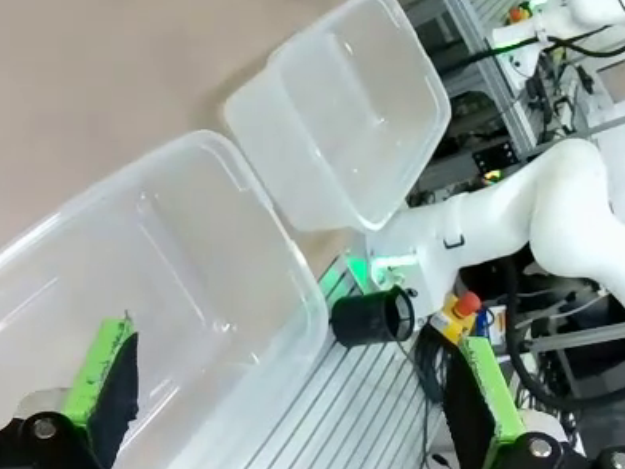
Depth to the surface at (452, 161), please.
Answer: 211.7 cm
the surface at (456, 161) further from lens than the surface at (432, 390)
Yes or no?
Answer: yes
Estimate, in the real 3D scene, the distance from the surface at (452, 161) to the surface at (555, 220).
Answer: 141.6 cm
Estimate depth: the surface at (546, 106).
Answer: 212.2 cm
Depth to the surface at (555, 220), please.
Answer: 73.7 cm
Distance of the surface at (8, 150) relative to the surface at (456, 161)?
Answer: 186.2 cm
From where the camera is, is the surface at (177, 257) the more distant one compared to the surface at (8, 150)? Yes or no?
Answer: yes
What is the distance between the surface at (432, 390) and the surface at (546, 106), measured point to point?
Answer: 150.6 cm
